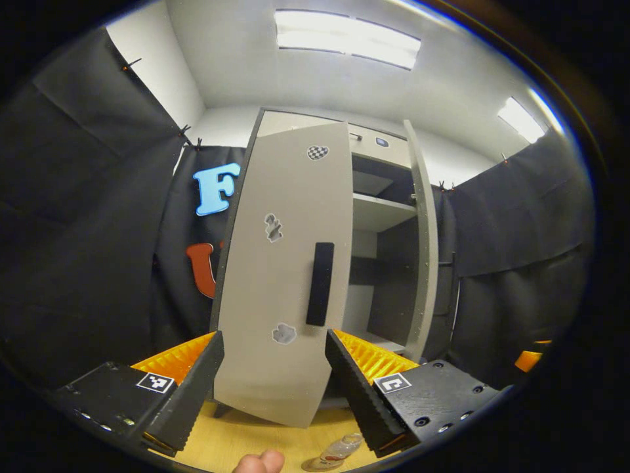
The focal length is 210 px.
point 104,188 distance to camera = 18 inches
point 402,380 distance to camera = 3 inches
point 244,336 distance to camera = 13 inches
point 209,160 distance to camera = 41 inches
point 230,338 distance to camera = 13 inches
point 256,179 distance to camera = 17 inches
